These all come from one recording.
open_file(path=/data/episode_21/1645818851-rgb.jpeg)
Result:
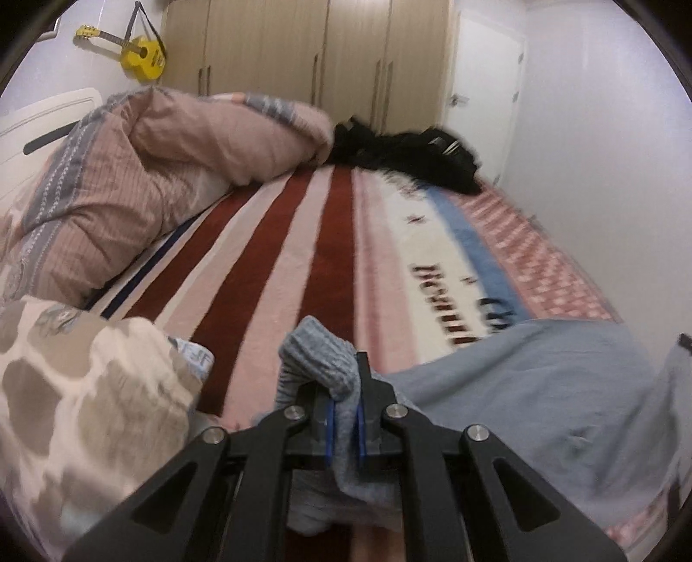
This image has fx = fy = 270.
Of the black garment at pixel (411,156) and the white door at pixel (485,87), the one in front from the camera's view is the black garment.
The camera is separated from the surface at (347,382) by 8.6 centimeters.
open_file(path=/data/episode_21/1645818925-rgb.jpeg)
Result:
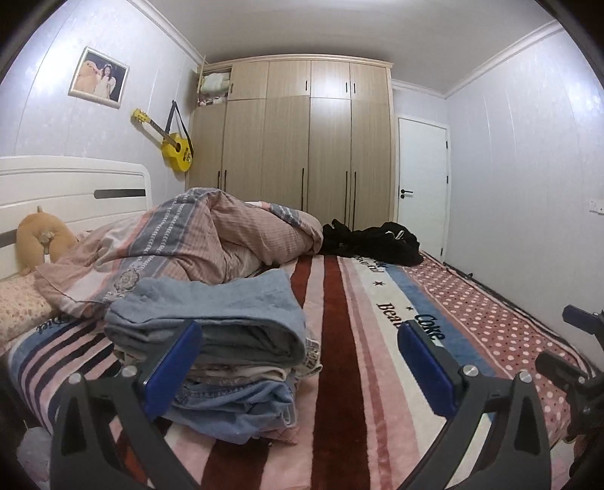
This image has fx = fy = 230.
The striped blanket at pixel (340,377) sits 36.8 centimeters from the camera.
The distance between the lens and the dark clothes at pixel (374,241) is 117.5 centimeters.
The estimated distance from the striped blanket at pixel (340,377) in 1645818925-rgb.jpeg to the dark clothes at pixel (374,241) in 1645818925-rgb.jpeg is 91.4 centimeters.
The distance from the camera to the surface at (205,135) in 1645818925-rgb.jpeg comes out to 206.1 centimeters.
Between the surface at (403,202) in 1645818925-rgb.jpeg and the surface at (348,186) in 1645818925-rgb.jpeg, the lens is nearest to the surface at (348,186) in 1645818925-rgb.jpeg.
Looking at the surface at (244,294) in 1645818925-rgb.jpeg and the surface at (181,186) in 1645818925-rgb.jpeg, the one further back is the surface at (181,186) in 1645818925-rgb.jpeg.
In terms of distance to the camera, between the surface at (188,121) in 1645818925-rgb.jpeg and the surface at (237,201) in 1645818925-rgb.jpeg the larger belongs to the surface at (188,121) in 1645818925-rgb.jpeg.
